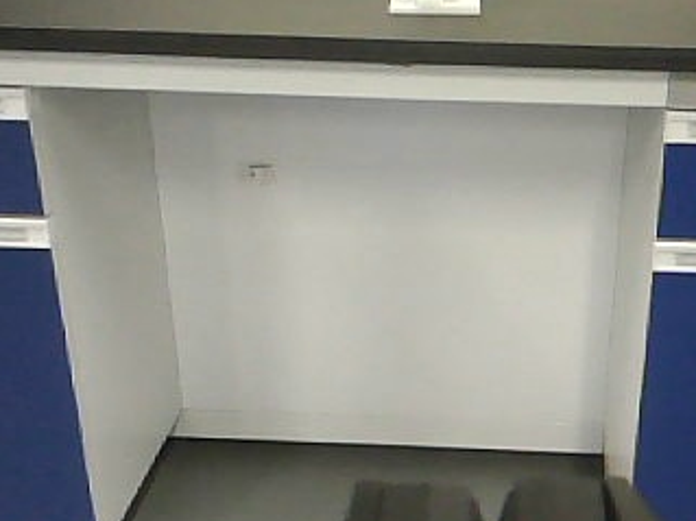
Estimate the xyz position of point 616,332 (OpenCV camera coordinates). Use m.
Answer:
(0.376, 0.101, 1.479)

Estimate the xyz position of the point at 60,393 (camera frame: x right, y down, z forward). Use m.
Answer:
(-0.338, 0.159, 1.339)

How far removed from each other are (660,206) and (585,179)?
1.242 feet

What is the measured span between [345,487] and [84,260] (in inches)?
22.36

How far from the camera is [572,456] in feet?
5.488

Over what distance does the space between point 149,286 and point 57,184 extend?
13.36 inches

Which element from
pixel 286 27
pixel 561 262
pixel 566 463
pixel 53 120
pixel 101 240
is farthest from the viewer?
pixel 566 463

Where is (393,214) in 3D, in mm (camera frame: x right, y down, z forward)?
(66, -66, 1556)

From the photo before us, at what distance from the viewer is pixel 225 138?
5.098 feet

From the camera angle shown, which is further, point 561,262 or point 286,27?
point 561,262

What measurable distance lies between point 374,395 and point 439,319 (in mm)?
172

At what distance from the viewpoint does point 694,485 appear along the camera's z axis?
124.0 centimetres

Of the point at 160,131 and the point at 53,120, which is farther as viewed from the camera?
the point at 160,131

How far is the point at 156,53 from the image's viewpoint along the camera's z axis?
3.677 ft

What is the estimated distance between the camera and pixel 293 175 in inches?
61.40

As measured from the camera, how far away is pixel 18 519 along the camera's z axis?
4.679ft

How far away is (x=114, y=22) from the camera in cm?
114.8

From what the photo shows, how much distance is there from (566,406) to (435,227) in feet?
1.171

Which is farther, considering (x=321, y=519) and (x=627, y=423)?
(x=321, y=519)

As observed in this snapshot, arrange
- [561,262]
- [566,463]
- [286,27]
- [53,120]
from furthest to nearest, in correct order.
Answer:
[566,463], [561,262], [53,120], [286,27]

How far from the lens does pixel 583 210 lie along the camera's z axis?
150.6cm

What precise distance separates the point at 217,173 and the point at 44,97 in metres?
0.381

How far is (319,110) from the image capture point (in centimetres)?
151.4
